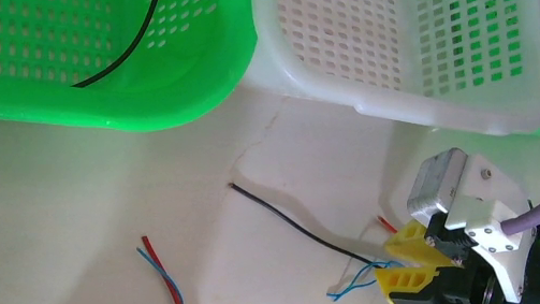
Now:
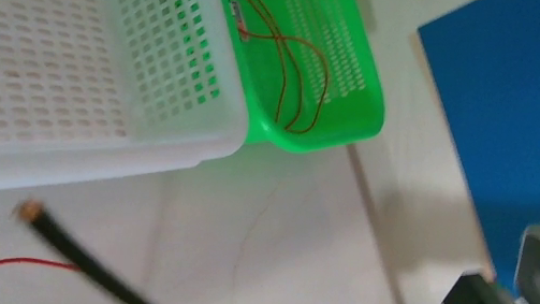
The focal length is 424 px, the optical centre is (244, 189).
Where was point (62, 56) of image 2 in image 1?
[364, 22]
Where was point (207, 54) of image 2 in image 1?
[514, 31]
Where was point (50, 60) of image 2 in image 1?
[355, 24]
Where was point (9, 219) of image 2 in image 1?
[310, 156]
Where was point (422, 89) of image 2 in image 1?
out of view
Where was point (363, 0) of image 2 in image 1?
out of view
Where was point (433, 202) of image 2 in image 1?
out of view
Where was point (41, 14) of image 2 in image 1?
out of view
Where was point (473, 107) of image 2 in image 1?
out of view
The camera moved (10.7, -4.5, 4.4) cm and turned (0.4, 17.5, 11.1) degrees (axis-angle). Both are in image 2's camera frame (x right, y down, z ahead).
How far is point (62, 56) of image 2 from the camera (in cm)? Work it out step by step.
In image 1: (364, 22)
Lens distortion: small
With the camera's turn undone = (364, 22) rotated by (-0.4, -17.5, -11.1) degrees = (199, 23)
Shift in x = 199 - 62 = 137 px
Pixels from centre = 199 - 244 = -45 px
Depth = (focal length * move right - pixels from centre * move ahead) / shift = (424 * 10.7 - (-45) * 4.4) / 137 = (4536.8 - (-198)) / 137 = 4734.8 / 137 = 34.6 cm
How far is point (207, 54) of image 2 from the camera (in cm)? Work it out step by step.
In image 1: (514, 31)
Lens distortion: small
With the camera's turn undone = (514, 31) rotated by (-0.4, -17.5, -11.1) degrees = (328, 21)
Shift in x = 328 - 207 = 121 px
Pixels from centre = 328 - 244 = 84 px
Depth = (focal length * move right - pixels from centre * move ahead) / shift = (424 * 10.7 - 84 * 4.4) / 121 = (4536.8 - 369.6) / 121 = 4167.2 / 121 = 34.4 cm
